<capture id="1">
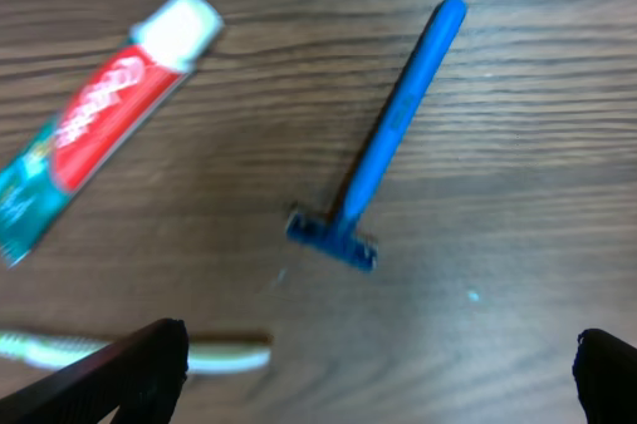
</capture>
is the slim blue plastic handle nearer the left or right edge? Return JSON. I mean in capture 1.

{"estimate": "right"}

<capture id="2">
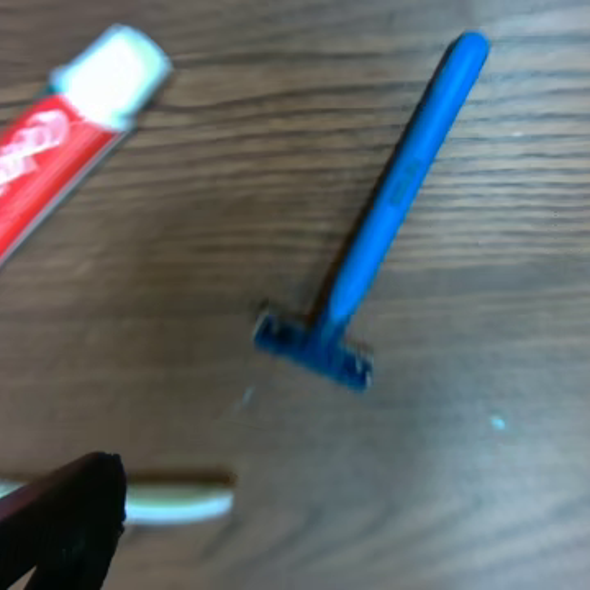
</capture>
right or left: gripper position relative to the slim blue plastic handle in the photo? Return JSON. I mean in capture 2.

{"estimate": "left"}

